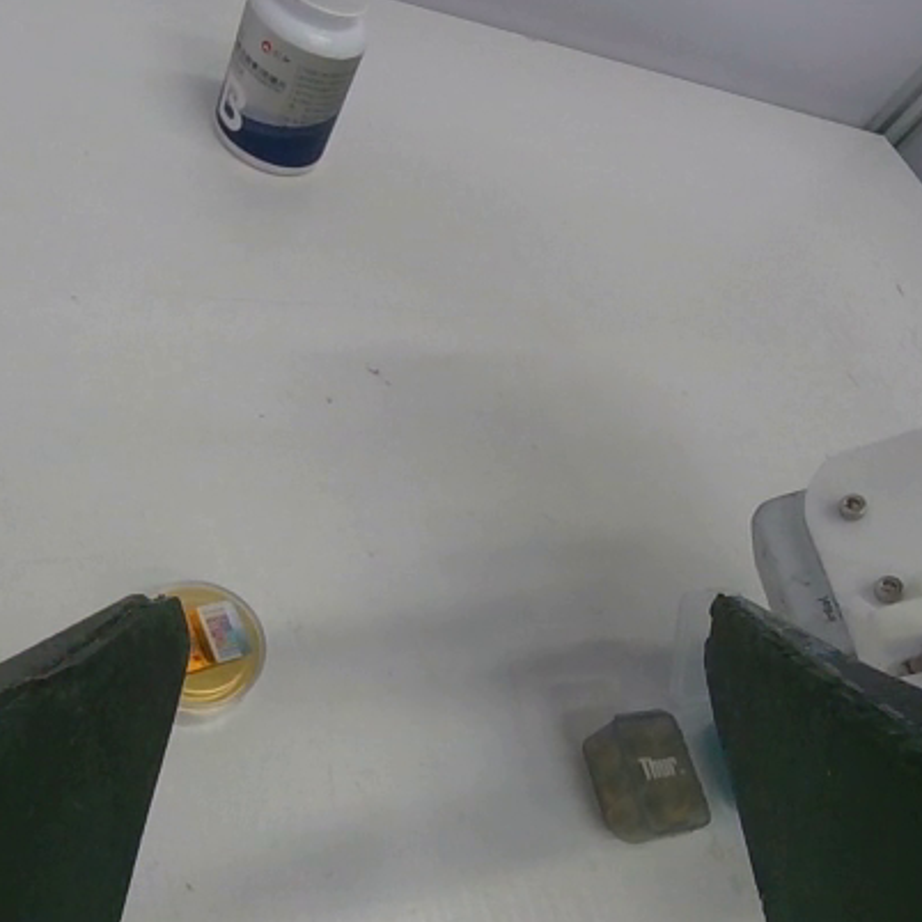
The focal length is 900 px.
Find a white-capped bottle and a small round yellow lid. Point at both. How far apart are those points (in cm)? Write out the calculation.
White-capped bottle: at (294, 60), depth ≈ 35.6 cm
Small round yellow lid: at (209, 650), depth ≈ 25.3 cm
Offset across the image ≈ 21.8 cm
Depth offset = 35.6 − 25.3 = 10.3 cm
Total distance = √(offset across the image² + depth offset²) = √(21.8² + 10.3²) = 24.1 cm
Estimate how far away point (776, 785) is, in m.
0.116
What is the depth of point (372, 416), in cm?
34.7
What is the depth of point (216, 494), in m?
0.298
